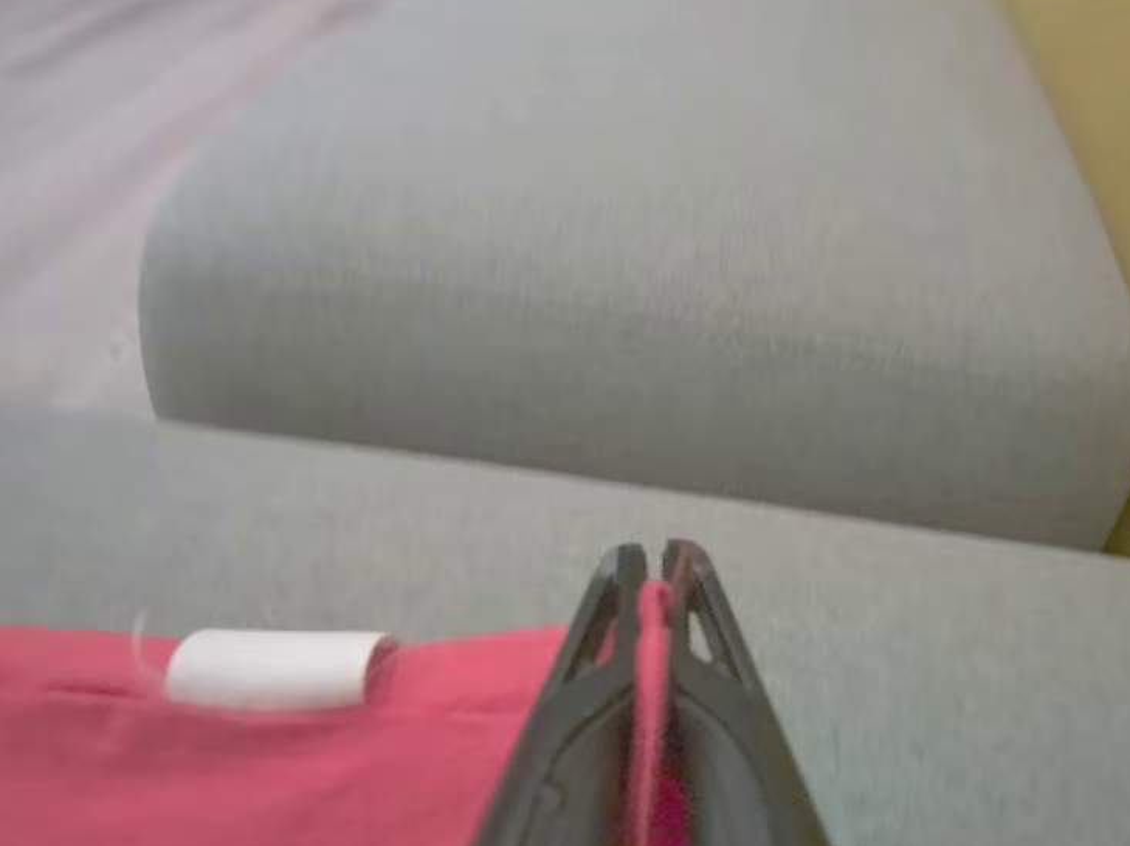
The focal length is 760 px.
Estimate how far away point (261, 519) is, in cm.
22.2
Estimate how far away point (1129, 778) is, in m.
0.184
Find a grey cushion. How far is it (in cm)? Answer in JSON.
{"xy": [647, 230], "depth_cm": 37.6}
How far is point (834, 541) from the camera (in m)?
0.251
